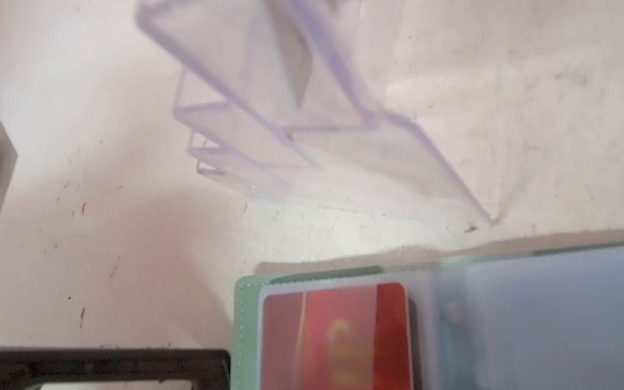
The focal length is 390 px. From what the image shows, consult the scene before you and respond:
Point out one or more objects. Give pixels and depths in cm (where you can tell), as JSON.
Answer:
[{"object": "clear tiered acrylic stand", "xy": [276, 115]}, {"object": "red credit card", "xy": [336, 352], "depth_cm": 11.3}]

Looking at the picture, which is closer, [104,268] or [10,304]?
[104,268]

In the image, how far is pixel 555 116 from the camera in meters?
0.104

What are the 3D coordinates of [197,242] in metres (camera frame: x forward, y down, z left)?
(0.176, 0.021, 0.052)

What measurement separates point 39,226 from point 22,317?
58mm

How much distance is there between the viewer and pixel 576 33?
0.347 ft

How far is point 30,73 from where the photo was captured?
14.18 inches

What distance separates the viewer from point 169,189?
19.8 cm

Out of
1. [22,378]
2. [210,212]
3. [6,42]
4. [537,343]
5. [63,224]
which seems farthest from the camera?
[6,42]

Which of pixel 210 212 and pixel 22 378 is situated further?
pixel 210 212

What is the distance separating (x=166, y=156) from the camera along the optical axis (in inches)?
8.13

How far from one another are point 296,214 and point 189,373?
0.223 ft

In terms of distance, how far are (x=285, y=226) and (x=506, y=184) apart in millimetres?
79

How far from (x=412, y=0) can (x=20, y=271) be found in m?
0.300

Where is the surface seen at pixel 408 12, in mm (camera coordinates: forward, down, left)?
(140, -61, -35)

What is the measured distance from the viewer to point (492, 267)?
0.103m

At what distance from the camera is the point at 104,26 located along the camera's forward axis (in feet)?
0.957

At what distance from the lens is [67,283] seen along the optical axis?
23.5 centimetres
